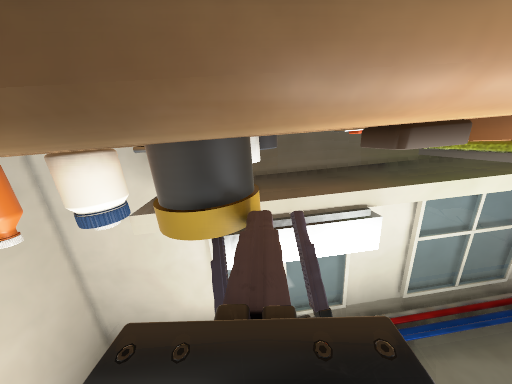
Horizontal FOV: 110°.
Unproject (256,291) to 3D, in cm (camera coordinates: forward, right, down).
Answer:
(7.8, 0.0, 4.3)

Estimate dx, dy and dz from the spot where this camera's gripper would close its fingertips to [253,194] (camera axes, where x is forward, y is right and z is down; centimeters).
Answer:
(1.2, -0.6, -2.2)

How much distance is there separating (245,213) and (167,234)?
0.072 meters

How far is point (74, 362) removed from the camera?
3.939 feet

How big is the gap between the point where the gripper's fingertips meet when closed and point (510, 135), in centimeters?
34.7

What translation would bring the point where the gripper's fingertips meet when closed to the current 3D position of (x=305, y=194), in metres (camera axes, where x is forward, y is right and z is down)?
(0.598, 0.206, -0.014)

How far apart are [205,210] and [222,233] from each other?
0.026m

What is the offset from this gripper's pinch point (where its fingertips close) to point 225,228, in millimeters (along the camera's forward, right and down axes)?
(-10, -30, 7)

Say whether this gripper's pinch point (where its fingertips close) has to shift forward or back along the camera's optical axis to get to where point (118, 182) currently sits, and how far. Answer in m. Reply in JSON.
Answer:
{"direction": "forward", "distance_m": 0.184}

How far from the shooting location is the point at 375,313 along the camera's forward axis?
5.654 ft

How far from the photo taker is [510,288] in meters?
1.827

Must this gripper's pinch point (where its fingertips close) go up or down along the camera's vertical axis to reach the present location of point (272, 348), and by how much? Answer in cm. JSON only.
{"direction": "down", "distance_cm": 1.6}

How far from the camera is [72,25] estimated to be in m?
0.027

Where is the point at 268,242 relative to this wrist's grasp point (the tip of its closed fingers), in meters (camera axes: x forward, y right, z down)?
(-0.055, 0.004, 0.007)

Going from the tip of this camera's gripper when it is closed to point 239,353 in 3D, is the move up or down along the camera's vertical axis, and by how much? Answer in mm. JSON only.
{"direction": "down", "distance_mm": 17}

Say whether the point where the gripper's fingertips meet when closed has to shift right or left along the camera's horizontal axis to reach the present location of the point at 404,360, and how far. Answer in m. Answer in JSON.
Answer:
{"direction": "right", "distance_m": 0.031}

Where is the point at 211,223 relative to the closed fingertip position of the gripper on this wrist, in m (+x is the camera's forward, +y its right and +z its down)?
(-0.016, -0.041, 0.002)

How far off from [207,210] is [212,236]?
2.4 cm

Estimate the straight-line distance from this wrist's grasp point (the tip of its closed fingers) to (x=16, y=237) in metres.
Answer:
0.565

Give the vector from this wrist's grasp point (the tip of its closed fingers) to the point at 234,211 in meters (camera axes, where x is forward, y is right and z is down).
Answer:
(-0.009, -0.023, -0.008)
